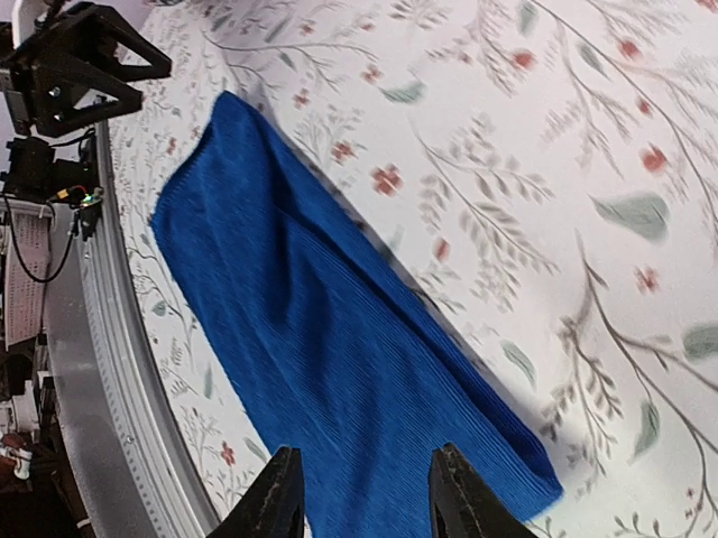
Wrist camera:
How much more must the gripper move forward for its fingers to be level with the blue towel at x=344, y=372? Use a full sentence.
The approach depth from the fingertips to the blue towel at x=344, y=372 is about 8.5 centimeters.
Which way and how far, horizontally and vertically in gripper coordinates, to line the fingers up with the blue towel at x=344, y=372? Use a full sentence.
The gripper should go 0.9 centimeters to the left and 4.1 centimeters down.
